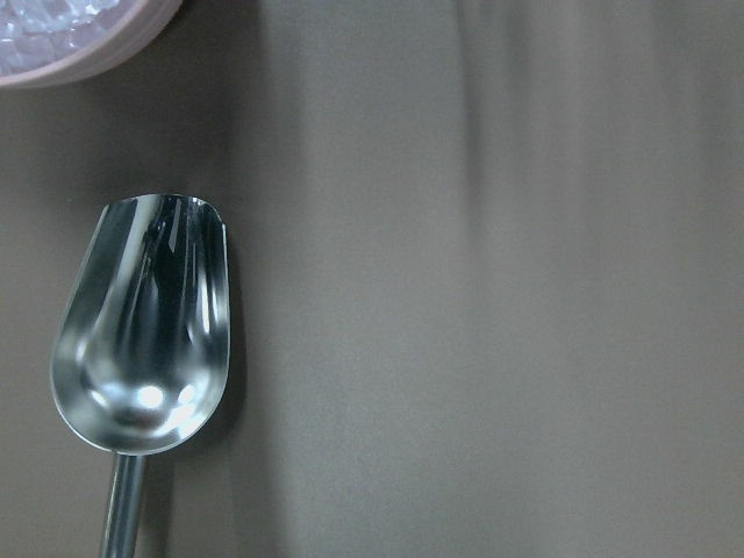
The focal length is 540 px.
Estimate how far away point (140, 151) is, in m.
0.321
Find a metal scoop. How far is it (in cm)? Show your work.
Pixel: (147, 348)
Opposite edges: (50, 376), (228, 376)
Apparent size = 228 - 50 = 178 px
Actual size ≈ 9.5 cm
Depth = focal length · actual size / apparent size = 540 · 9.5 / 178 = 28.8 cm
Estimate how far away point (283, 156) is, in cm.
32.3
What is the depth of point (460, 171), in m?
0.326
